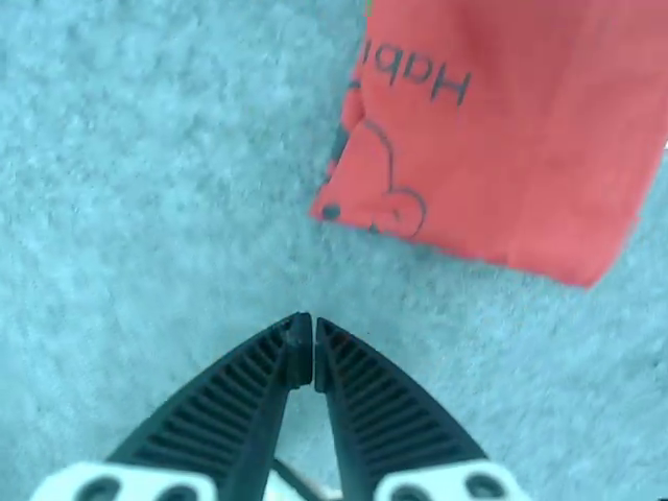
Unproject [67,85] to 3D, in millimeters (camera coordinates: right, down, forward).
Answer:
(-132, -79, 226)

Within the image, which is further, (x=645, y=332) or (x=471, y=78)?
(x=645, y=332)

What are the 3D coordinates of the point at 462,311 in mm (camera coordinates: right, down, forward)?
(67, 34, 264)

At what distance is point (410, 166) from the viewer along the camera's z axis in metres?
0.23

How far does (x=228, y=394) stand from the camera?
9.9cm

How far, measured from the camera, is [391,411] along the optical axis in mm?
95

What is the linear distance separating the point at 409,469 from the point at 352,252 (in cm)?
17.5

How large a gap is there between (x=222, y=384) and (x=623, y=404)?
273 millimetres

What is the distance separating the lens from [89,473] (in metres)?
0.07

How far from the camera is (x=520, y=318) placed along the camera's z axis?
0.27 meters

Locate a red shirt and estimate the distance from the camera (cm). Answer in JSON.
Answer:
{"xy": [501, 137], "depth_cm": 22.4}

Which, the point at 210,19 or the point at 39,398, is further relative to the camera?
the point at 39,398

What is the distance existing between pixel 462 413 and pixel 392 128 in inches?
6.74

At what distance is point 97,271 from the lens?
24.7 cm

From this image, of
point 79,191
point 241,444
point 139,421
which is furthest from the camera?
point 139,421

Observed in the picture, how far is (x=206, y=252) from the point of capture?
0.25 meters

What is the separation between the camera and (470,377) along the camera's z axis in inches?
10.76

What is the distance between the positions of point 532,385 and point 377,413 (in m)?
0.21
